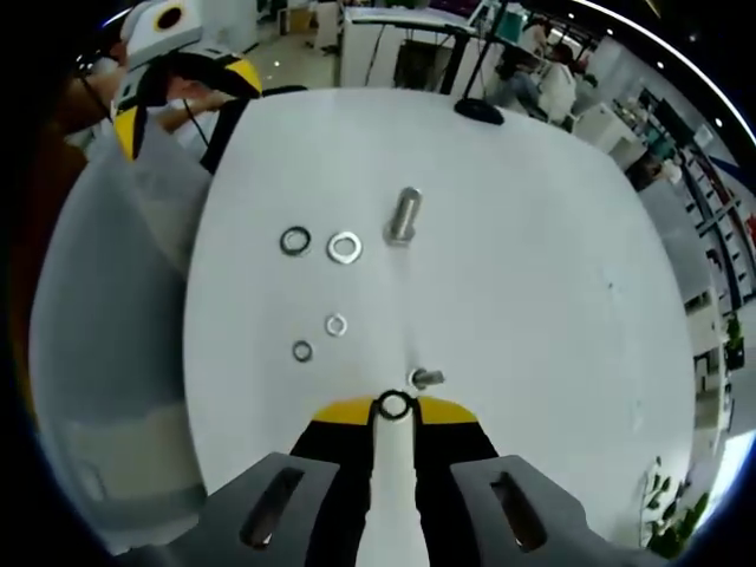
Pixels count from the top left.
Does the small washer at pixel (345, 236) measure less than 0.02 m from side to side? Return a boolean. -> false
How far into the scene is the small washer at pixel (345, 236), counting from the camera? -> ~0.248 m
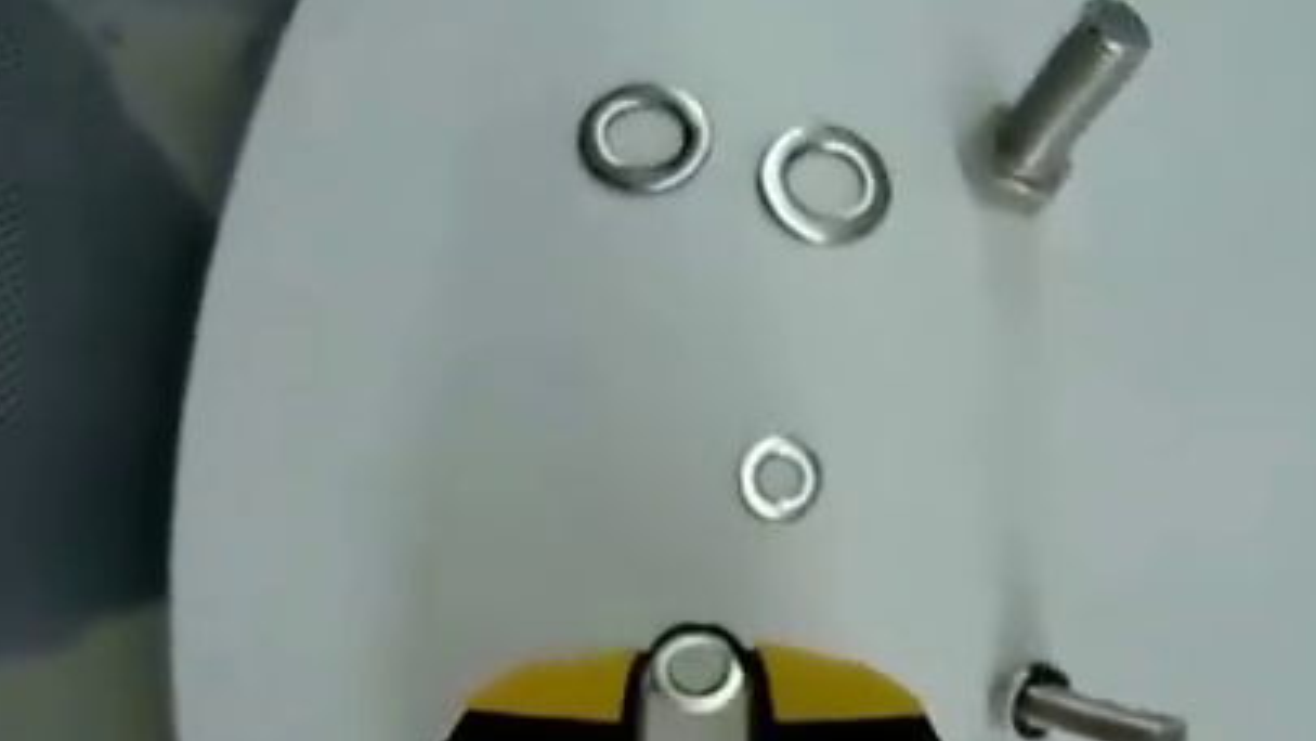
How far into the scene is the small washer at pixel (638, 99), counting from the camera? -> ~0.182 m
